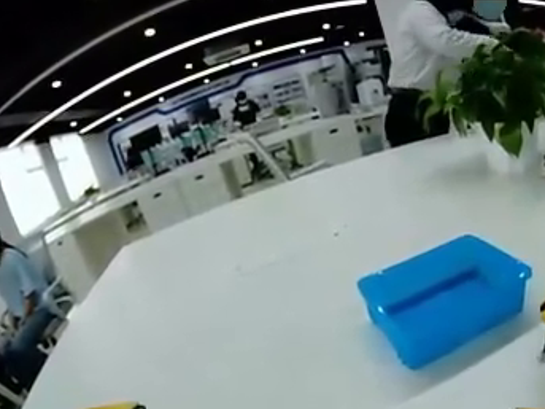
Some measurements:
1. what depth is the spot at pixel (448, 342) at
0.269 meters
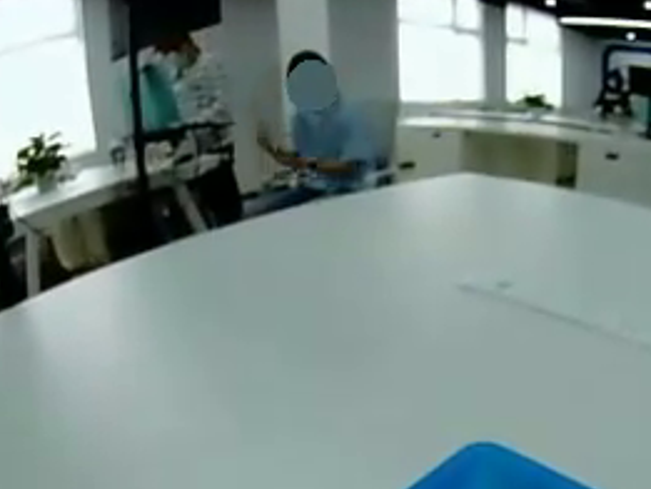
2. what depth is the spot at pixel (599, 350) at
0.343 meters
